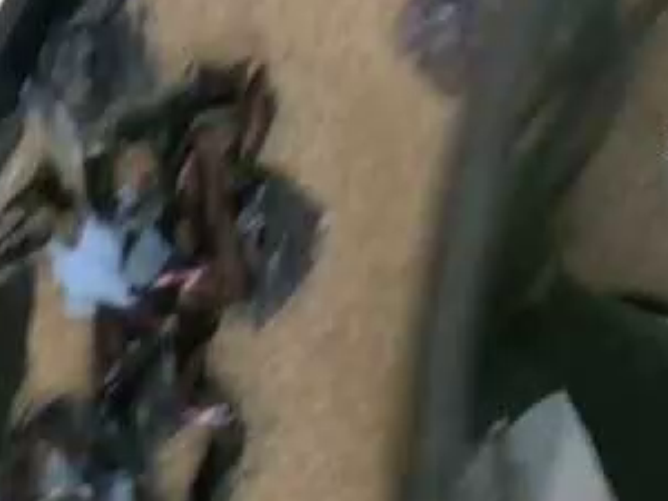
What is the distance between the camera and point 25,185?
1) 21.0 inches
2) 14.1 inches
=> 2
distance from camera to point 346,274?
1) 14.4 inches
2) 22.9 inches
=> 1
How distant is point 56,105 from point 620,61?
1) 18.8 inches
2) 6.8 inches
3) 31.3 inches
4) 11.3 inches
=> 4
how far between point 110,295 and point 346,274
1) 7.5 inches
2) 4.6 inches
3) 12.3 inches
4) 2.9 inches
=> 2
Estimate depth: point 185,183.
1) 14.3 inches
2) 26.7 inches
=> 1
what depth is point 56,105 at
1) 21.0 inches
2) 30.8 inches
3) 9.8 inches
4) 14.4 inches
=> 4
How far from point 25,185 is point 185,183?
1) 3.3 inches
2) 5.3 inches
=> 1
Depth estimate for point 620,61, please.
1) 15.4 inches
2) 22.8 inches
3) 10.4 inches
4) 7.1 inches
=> 1
